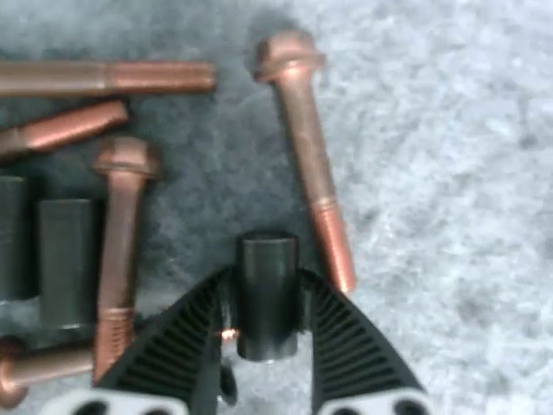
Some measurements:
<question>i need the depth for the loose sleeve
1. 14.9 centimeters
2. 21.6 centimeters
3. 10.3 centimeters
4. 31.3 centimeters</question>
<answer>3. 10.3 centimeters</answer>
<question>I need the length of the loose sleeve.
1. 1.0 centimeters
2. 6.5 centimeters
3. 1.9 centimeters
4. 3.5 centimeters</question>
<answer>4. 3.5 centimeters</answer>
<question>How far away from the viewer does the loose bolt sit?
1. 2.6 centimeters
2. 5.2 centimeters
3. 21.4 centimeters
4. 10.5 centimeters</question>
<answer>4. 10.5 centimeters</answer>
